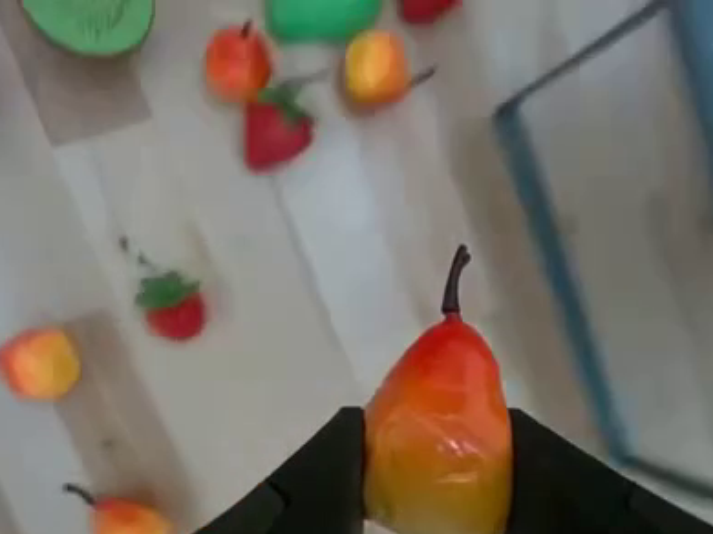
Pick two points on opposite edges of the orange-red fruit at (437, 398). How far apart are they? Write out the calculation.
Real span ≈ 2.2 cm
Opposite edges: (372, 398), (503, 398)
Apparent span = 503 - 372 = 131 px
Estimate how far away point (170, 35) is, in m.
0.27
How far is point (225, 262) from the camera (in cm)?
28.7
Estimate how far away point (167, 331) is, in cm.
27.0
